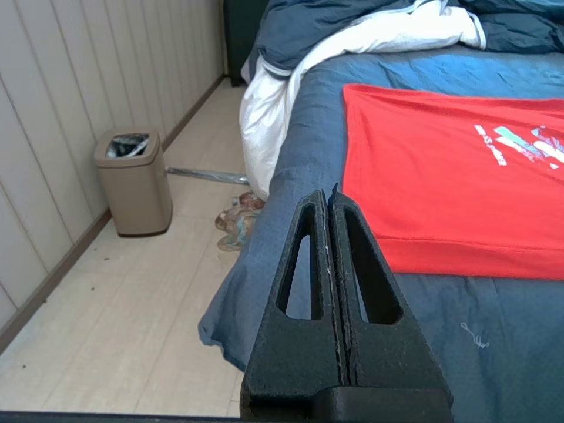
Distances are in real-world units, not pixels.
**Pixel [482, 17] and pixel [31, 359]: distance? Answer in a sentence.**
That's roughly 1450 mm.

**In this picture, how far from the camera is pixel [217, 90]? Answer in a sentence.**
The depth is 2202 mm.

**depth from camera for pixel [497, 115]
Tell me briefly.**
Somewhere near 625 mm.

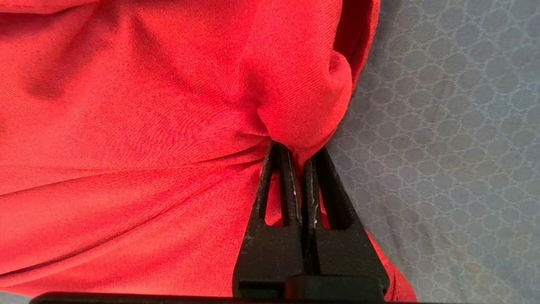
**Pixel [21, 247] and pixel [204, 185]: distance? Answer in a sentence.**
That's roughly 123 mm.

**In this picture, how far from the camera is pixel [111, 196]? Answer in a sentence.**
The depth is 145 mm.

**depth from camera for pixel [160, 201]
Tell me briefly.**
Somewhere near 145 mm.

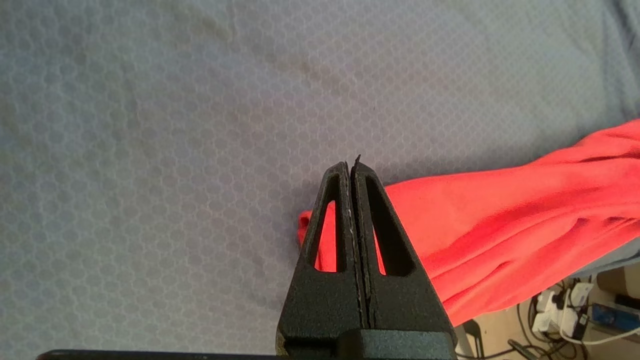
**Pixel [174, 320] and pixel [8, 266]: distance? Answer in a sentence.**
That's roughly 75 mm.

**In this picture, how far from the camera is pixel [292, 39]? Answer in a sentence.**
The depth is 179 mm.

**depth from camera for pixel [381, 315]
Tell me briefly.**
Somewhere near 71 mm.

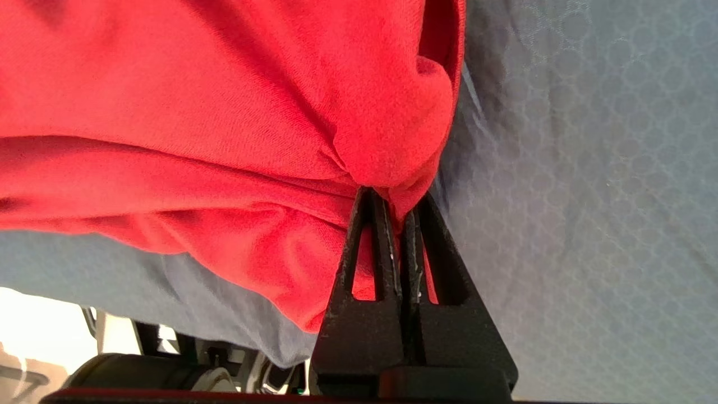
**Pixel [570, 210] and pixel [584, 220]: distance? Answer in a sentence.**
That's roughly 6 mm.

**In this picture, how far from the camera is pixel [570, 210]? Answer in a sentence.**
The depth is 127 mm.

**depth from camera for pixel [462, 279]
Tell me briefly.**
Somewhere near 90 mm.

